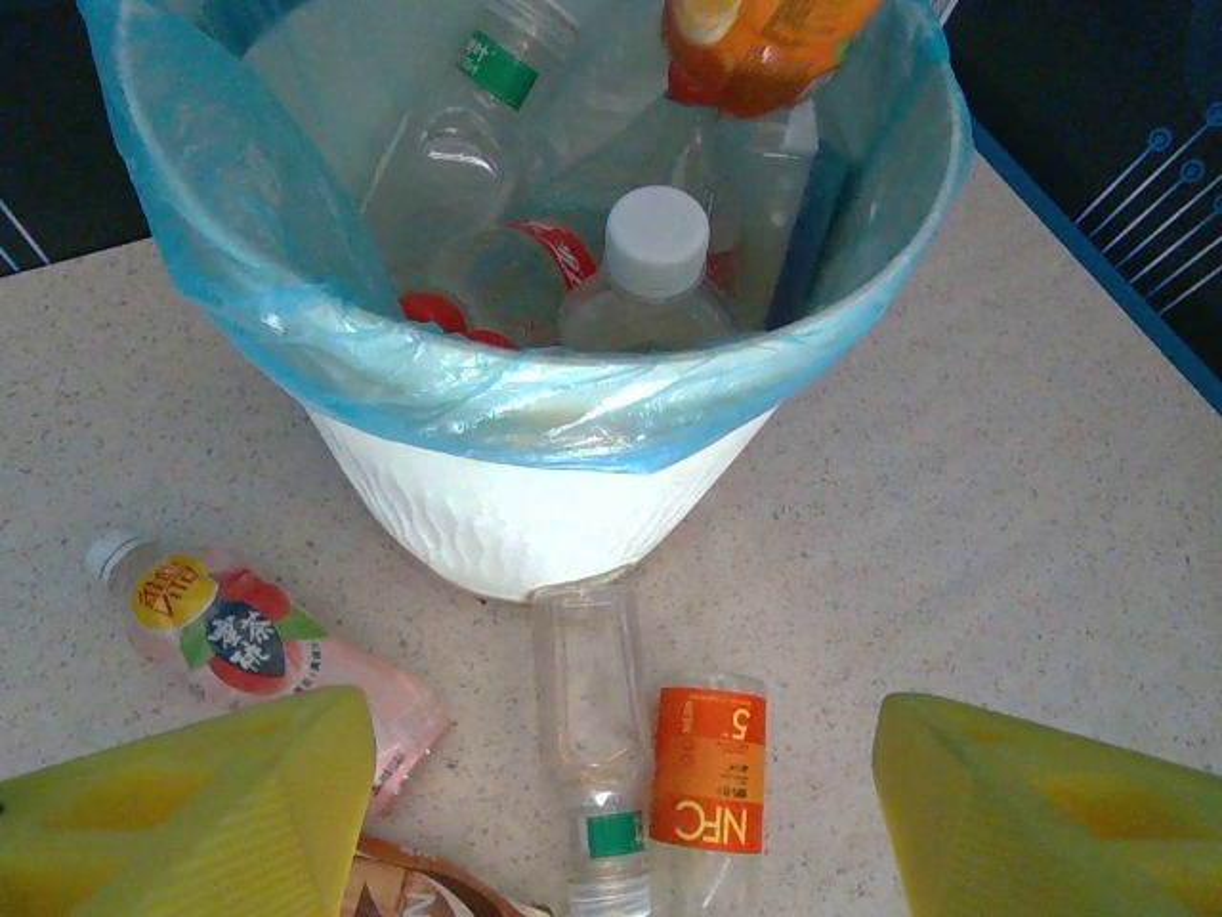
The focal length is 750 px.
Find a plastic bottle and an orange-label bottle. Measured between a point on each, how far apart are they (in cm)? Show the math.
Plastic bottle: pixel (205, 619), depth ≈ 35.9 cm
Orange-label bottle: pixel (711, 730), depth ≈ 37.7 cm
Gap across the image ≈ 25.5 cm
Depth gap = 37.7 - 35.9 = 1.8 cm
Straight-line distance = √(gap across the image² + depth gap²) = √(25.5² + 1.8²) = 25.6 cm
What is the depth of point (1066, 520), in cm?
53.4
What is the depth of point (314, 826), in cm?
7.8
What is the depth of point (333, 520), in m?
0.46
